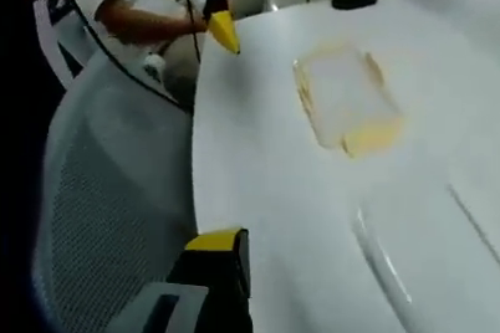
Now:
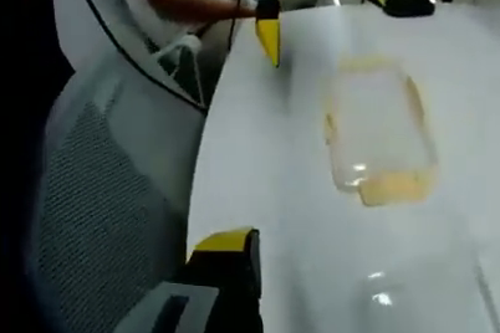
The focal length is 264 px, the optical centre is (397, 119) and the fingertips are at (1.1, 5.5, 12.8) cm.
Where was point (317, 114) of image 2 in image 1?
[291, 92]
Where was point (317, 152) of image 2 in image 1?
[298, 120]
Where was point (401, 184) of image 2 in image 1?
[373, 133]
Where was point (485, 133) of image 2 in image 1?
[438, 89]
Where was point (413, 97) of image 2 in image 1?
[373, 68]
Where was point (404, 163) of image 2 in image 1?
[373, 118]
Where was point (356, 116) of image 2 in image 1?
[325, 88]
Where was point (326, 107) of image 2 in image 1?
[297, 85]
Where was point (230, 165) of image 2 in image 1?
[224, 148]
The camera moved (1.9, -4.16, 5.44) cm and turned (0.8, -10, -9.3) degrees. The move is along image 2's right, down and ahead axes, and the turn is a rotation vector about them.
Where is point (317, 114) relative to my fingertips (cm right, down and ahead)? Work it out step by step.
In image 1: (291, 92)
Lens distortion: too large to triangulate
Depth ≈ 29.5 cm
Right of the camera ≈ -9.2 cm
Down from the camera ≈ -0.5 cm
From the fingertips = (right, down, depth) − fingertips = (-9.2, -0.5, 29.5) − (1.1, 5.5, 12.8) = (-10.3, -6.0, 16.7) cm
Between the fingers? no
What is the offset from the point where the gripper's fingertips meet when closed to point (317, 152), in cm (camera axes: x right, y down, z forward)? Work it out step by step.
In image 1: (298, 120)
Lens distortion: small
Without the rotation = (298, 120) rotated by (-0.8, 10, 9.3) degrees = (348, 112)
Parallax in y = 112 − 152 = -40 px
Pixels from centre = 112 − 119 = -7 px
Depth = (focal length × move down − pixels from centre × move ahead) ÷ parallax = (264 × (-4.16) − (-7) × 5.44) ÷ (-40) = (-1098.24 − (-38.08)) ÷ (-40) = -1060.16 ÷ (-40) = 26.5 cm
Right of the camera ≈ -8.3 cm
Down from the camera ≈ 3.4 cm
From the fingertips = (right, down, depth) − fingertips = (-8.3, 3.4, 26.5) − (1.1, 5.5, 12.8) = (-9.4, -2.1, 13.7) cm
Between the fingers? no
